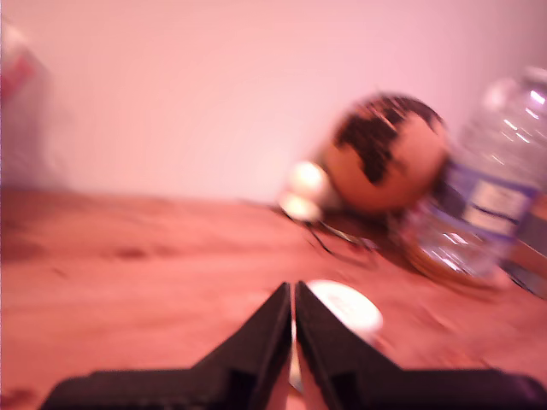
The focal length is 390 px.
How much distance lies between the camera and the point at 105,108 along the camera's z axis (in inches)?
25.39

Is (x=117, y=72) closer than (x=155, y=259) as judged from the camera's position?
No

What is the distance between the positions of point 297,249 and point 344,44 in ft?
1.416

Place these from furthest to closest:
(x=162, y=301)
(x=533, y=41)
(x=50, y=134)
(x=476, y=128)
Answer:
(x=533, y=41)
(x=476, y=128)
(x=50, y=134)
(x=162, y=301)

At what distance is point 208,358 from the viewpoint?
8.5 cm

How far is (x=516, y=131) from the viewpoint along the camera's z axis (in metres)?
0.615

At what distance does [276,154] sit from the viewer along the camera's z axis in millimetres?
831

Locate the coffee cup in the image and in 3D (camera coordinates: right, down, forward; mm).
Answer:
(344, 310), at (59, 94, 371)

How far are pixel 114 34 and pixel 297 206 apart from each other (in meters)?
0.450

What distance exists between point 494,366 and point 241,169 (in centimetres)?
55.5

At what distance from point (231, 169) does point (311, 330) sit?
720mm

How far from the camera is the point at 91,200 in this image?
658 millimetres

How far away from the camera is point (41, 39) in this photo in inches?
22.30

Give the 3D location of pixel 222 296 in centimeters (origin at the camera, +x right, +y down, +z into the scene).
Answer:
(-7.5, 10.5, 48.0)

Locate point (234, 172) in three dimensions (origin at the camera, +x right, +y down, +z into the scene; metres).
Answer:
(-0.101, -0.083, 0.804)

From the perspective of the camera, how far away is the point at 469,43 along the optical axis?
93.0cm

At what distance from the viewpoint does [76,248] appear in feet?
1.635
